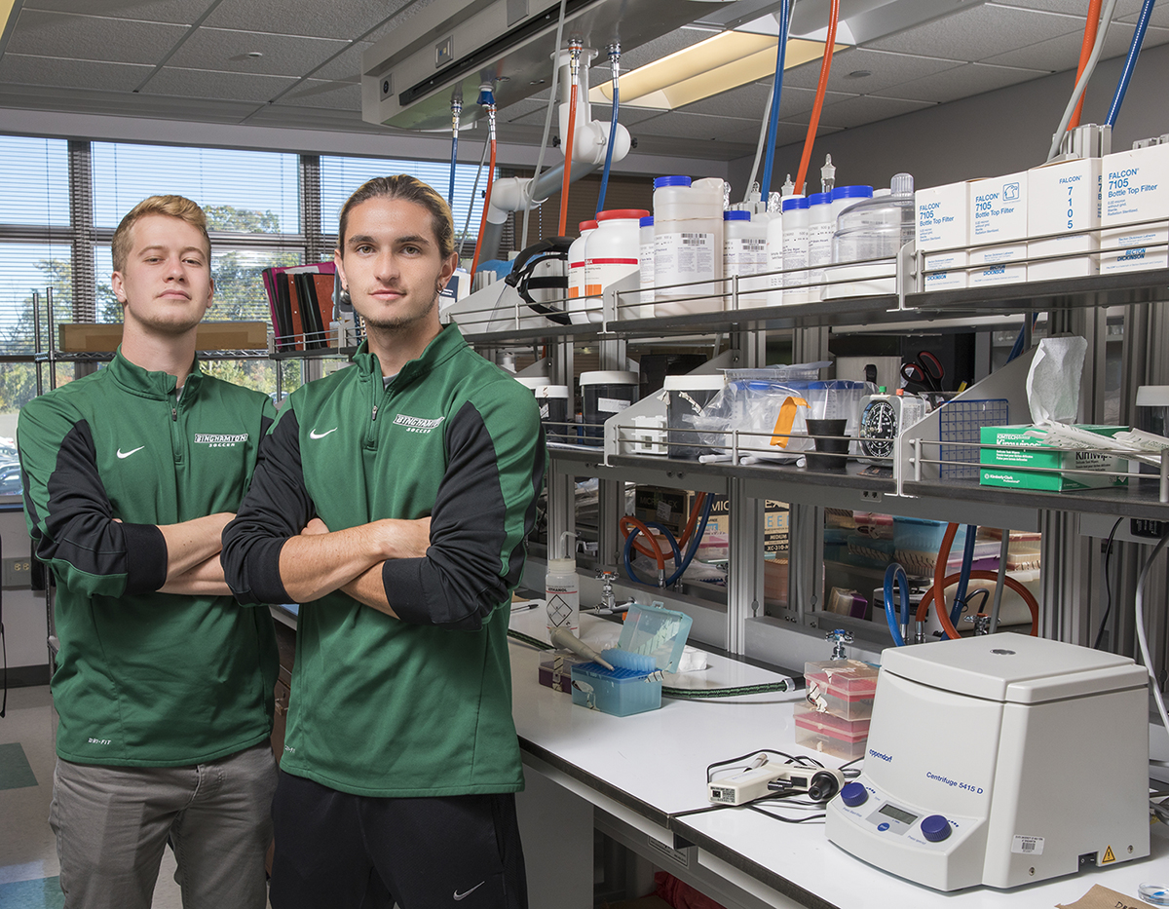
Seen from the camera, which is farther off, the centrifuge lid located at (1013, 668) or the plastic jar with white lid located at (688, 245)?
the plastic jar with white lid
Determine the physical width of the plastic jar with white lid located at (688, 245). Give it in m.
0.09 meters
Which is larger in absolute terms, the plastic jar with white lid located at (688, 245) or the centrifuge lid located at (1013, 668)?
the centrifuge lid
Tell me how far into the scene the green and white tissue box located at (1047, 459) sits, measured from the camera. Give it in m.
1.68 meters
